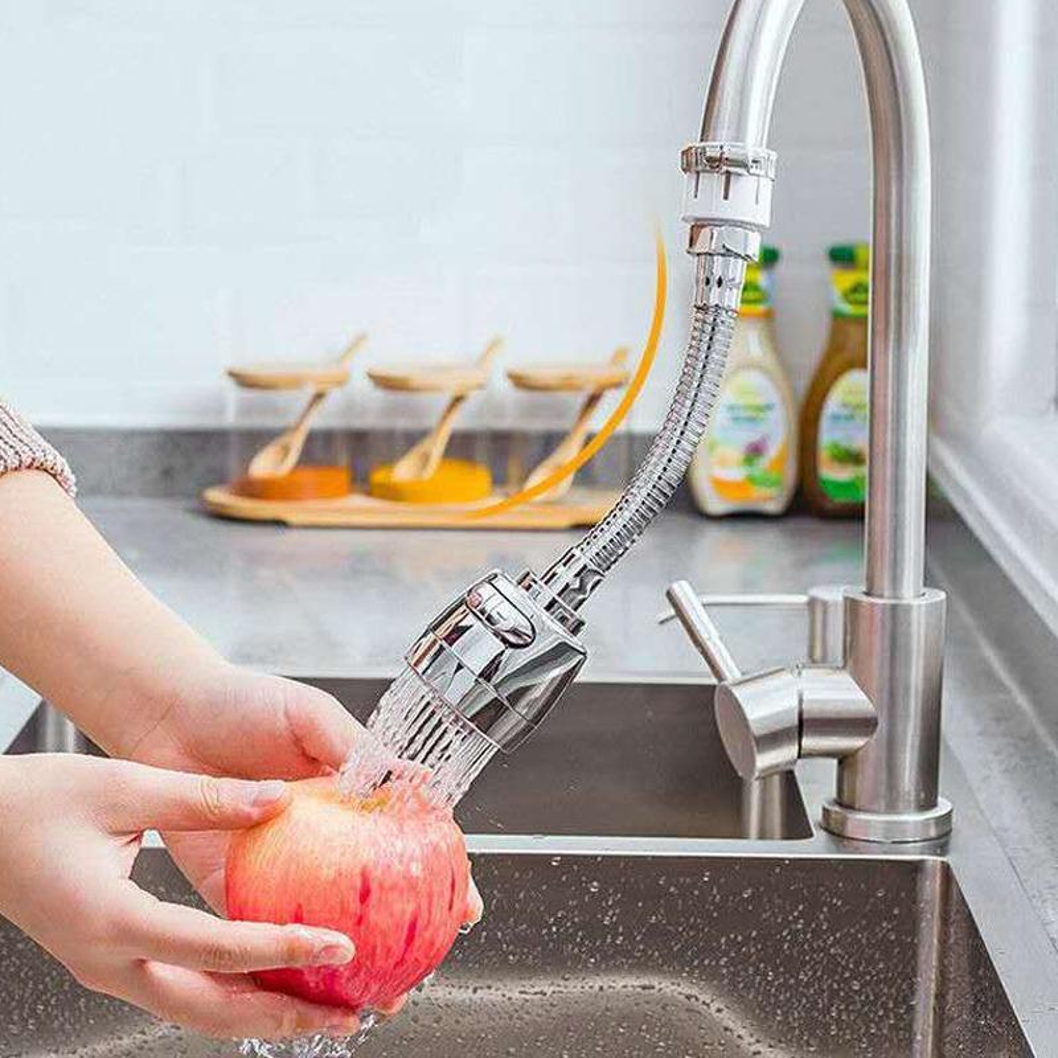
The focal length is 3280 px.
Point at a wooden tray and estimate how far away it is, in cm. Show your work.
Pixel: (409, 513)
Edge pixels: (203, 501), (607, 509)
Span in the image = √((607 − 203)² + (509 − 501)²) = 404 px
Real span ≈ 27.7 cm
Depth = focal length × real span / span in the image = 3280 × 27.7 / 404 = 224.9 cm
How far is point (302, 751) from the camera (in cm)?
151.2
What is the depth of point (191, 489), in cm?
233.3
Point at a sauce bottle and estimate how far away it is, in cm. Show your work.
Pixel: (839, 396)
Edge pixels: (831, 515), (852, 245)
Span in the image = √((852 − 831)² + (515 − 245)²) = 271 px
Real span ≈ 18.4 cm
Depth = focal length × real span / span in the image = 3280 × 18.4 / 271 = 222.7 cm
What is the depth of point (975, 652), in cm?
192.6
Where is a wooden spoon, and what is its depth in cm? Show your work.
Pixel: (571, 441)
Edge pixels: (538, 497), (623, 348)
Span in the image = √((623 − 538)² + (497 − 348)²) = 172 px
Real span ≈ 11.8 cm
Depth = focal length × real span / span in the image = 3280 × 11.8 / 172 = 225.0 cm
